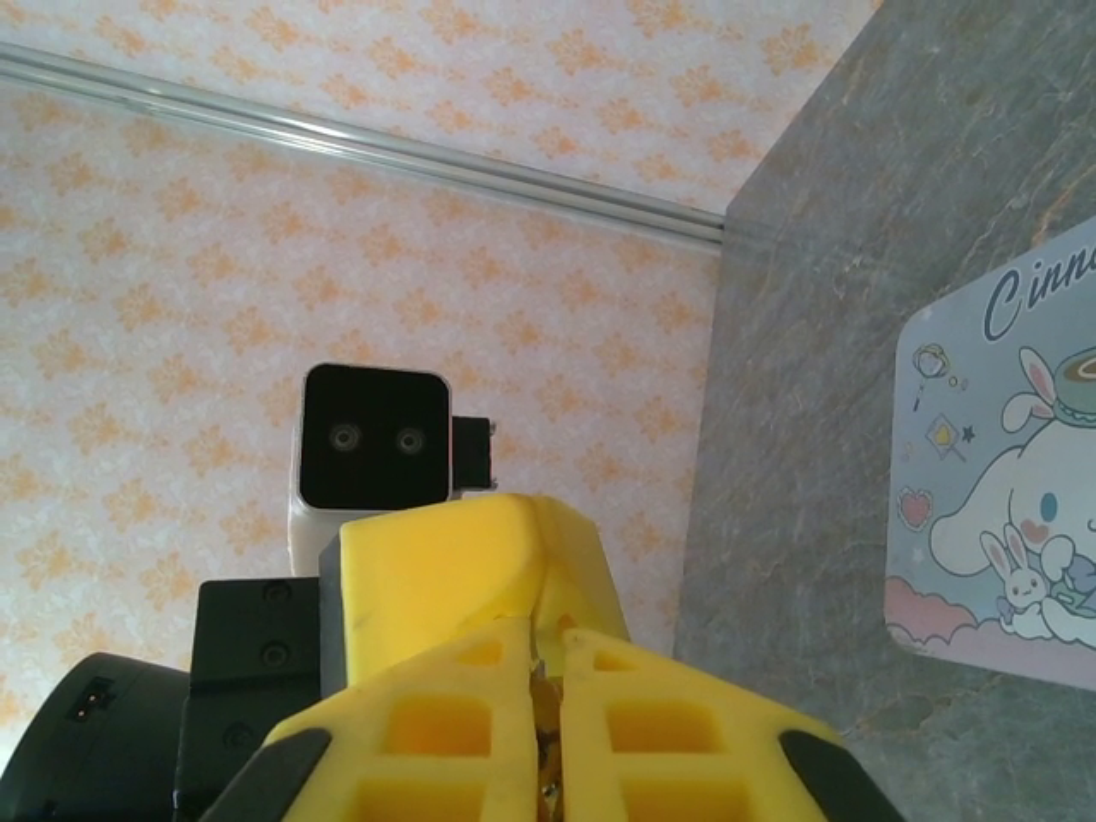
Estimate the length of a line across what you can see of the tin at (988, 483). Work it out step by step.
Actual span ≈ 12.8 cm
Edges: (988, 273), (988, 668)
Span in pixels = 668 - 273 = 395 px
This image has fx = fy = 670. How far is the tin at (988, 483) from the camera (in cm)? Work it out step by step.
Depth = focal length · actual span / span in pixels = 670 · 12.8 / 395 = 21.7 cm
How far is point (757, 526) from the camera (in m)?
0.543
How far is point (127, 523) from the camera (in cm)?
70.3
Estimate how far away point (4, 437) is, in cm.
70.5
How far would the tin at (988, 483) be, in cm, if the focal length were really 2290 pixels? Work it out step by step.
Depth = focal length · actual span / span in pixels = 2290 · 12.8 / 395 = 74.2 cm
